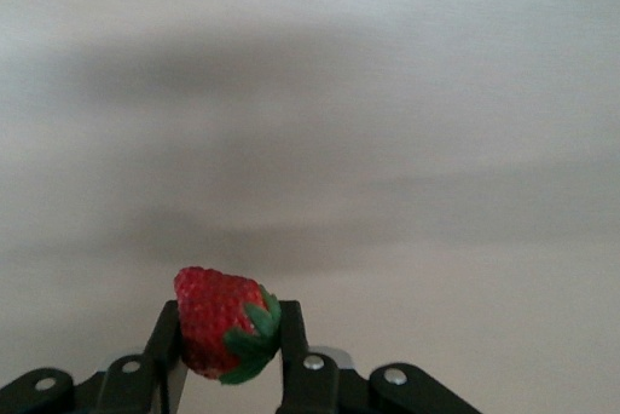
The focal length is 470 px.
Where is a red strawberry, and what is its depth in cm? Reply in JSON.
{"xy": [219, 329], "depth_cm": 13.5}
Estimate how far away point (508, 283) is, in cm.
23.6
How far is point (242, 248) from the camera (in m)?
0.24
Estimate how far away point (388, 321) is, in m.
0.25
